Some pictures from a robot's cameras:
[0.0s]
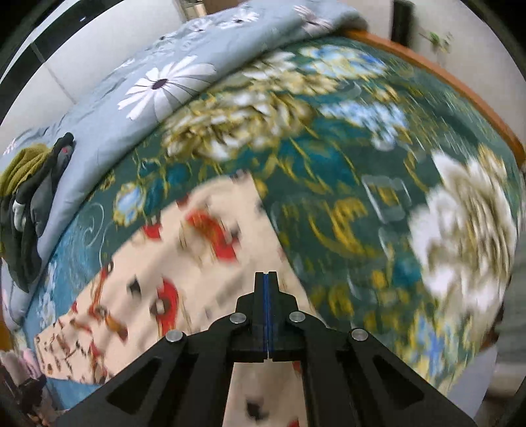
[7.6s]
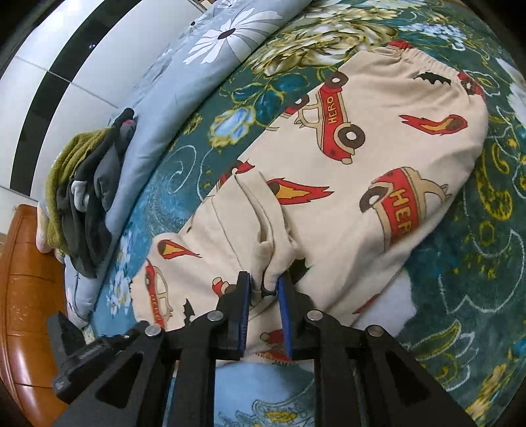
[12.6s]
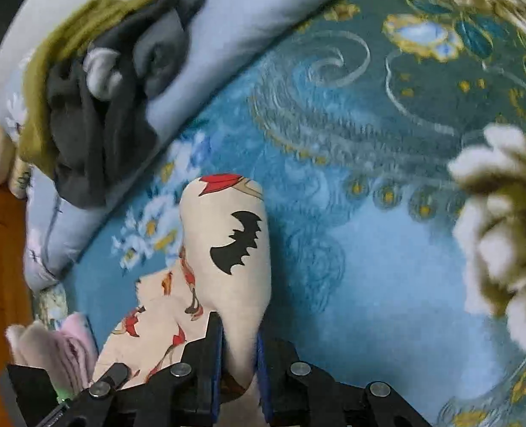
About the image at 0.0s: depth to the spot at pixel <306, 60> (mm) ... 320
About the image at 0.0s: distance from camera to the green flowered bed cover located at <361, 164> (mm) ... 203
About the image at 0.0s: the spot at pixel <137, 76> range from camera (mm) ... 373
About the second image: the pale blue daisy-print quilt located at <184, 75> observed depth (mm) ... 295
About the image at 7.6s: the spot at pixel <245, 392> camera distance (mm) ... 145
